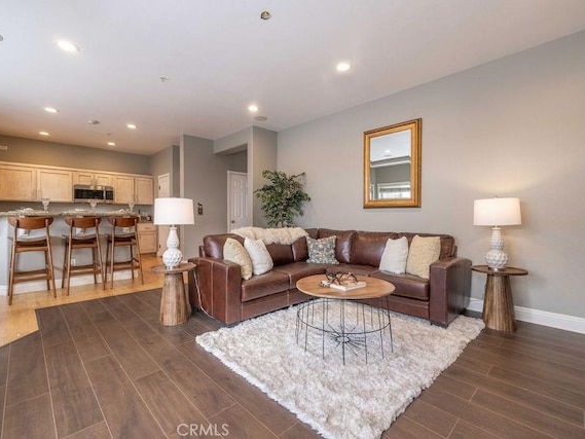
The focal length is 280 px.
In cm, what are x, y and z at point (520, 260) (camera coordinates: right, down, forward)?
(242, 44, 297)

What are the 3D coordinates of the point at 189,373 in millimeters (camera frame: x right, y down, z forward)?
(-728, 1090, 1960)

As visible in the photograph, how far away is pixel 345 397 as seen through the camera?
65.6 inches

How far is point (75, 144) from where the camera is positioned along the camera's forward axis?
6554 mm

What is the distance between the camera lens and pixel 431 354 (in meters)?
2.20

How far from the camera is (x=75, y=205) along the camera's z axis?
22.4ft

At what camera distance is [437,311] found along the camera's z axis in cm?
268

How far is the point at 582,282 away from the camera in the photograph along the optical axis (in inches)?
104

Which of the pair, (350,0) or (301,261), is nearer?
(350,0)

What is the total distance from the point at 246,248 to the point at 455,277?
225 cm

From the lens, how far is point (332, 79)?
3.45 meters

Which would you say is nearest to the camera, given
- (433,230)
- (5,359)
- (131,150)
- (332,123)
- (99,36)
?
(5,359)

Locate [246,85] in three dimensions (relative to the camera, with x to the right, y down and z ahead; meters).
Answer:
(-0.60, -1.73, 3.59)

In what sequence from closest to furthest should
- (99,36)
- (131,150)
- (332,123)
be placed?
(99,36)
(332,123)
(131,150)

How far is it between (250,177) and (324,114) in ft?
5.58

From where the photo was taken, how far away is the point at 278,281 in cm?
302

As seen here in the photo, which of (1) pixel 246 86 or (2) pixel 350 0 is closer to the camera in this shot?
(2) pixel 350 0

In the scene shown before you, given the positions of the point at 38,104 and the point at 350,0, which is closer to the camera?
the point at 350,0

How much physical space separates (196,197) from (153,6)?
3902 mm

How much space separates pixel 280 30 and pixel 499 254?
301 cm

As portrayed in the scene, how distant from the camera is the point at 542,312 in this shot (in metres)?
2.84

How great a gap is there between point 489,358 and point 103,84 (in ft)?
16.4

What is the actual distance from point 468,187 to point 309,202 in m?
2.46
